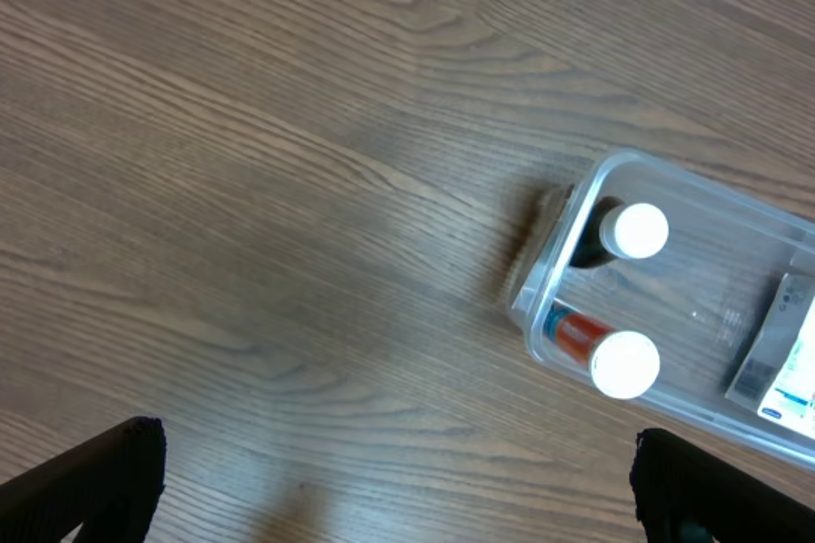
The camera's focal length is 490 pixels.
What is the lateral distance, with direction, from the gripper tips to the white cap @ 634,228 (centimeters)? No need to be exact.

13 right

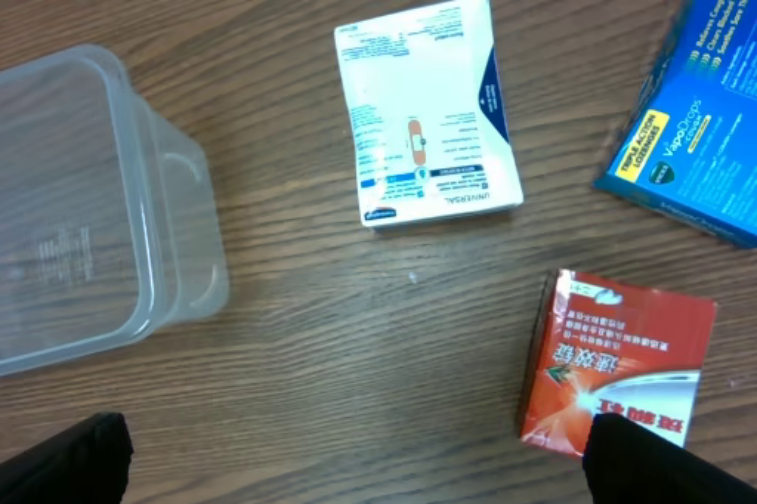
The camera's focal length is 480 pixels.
What is the lateral distance, with direction, from the gripper tips to the blue box @ 717,154 (centimeters)? No need to be exact.

17 right

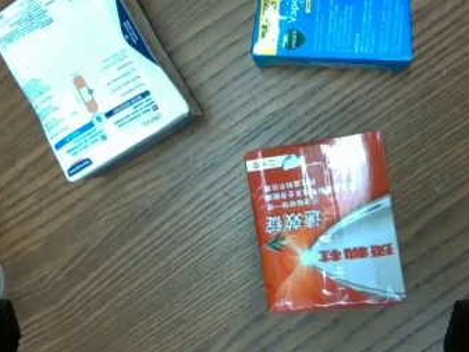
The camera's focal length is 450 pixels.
What is the lateral distance, with direction, from the gripper tips to the white box @ 77,42 (centimeters)? No need to be exact.

8 left

